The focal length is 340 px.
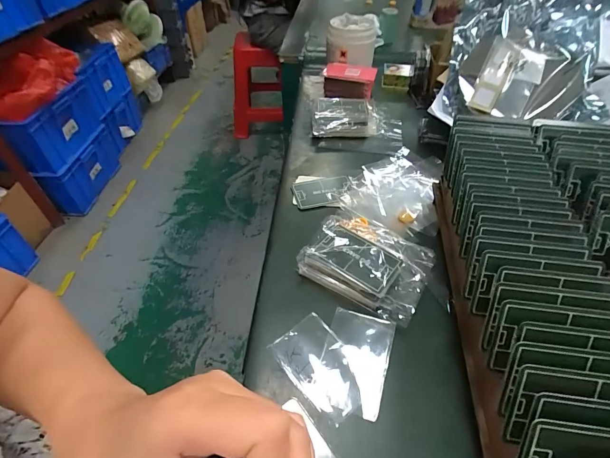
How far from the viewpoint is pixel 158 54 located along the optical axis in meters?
2.270

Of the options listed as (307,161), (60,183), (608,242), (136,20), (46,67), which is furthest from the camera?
(136,20)

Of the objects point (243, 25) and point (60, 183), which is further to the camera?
point (243, 25)

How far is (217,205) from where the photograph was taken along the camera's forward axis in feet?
5.144

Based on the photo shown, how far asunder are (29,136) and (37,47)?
1.296ft

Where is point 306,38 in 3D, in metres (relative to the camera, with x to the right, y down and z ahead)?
(0.003, -0.479, 0.842)

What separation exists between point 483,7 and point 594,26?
0.167 meters

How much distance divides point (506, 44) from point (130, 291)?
131.3 cm

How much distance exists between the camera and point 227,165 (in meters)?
1.785

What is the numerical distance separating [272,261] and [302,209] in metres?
0.089

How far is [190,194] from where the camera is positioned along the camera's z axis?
5.372 feet

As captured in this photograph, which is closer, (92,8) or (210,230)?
(210,230)

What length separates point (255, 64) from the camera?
5.746ft

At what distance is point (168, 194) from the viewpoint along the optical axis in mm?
1644

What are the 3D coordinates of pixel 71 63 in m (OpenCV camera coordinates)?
(-0.980, -0.696, 1.410)

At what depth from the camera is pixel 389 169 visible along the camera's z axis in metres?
0.480

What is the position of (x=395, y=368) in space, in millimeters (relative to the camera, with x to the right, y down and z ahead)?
(80, 123, 296)

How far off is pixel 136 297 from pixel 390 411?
1.203m

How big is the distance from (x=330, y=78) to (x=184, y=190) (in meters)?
1.221

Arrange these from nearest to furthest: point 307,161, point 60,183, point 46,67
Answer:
point 307,161, point 46,67, point 60,183

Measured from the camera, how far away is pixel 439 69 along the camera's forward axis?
61.8 cm

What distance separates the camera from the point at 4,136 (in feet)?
3.926
